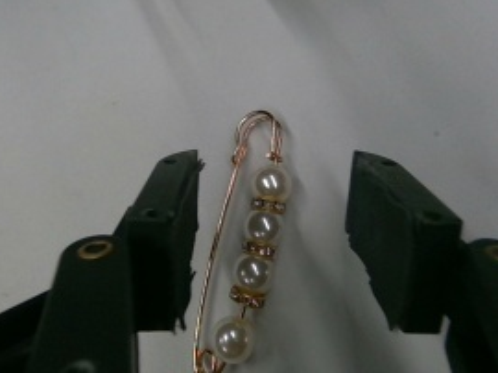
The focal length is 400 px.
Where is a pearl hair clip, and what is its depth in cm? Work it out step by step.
Position in the image: (270, 185)
Endpoints: (214, 238), (275, 251)
Size in the image = sqrt((275 - 214)**2 + (251 - 238)**2) = 62 px
Physical size ~ 1.9 cm
Distance from the camera = focal length * physical size / size in the image = 400 * 1.9 / 62 = 12.3 cm
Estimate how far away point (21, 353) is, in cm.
5.9
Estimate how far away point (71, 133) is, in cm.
14.0
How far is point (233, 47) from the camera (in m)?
0.14
